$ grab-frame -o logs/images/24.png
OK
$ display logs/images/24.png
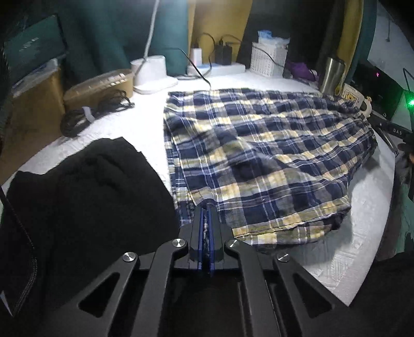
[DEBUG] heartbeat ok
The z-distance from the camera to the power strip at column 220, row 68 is 40 cm.
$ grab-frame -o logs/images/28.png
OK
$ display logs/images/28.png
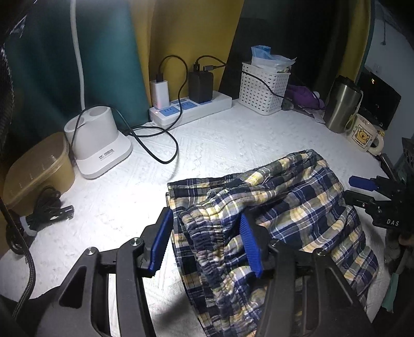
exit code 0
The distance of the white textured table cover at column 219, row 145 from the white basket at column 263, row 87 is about 18 cm.
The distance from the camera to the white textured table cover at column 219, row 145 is 26 cm.
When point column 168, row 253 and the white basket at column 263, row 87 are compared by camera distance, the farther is the white basket at column 263, row 87.
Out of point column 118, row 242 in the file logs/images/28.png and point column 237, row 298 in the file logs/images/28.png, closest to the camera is point column 237, row 298 in the file logs/images/28.png.
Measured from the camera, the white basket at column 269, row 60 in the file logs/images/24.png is 39 cm away.
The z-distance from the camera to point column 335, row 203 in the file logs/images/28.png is 14 cm.
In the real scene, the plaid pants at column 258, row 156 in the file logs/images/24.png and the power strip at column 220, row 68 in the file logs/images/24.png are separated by 38 cm, point to point.
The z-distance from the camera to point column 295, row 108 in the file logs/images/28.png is 39 cm.
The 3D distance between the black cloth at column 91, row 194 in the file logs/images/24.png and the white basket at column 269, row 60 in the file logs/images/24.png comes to 55 cm.
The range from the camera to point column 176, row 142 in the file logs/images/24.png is 19 cm.
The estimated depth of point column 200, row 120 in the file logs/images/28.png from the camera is 32 cm.
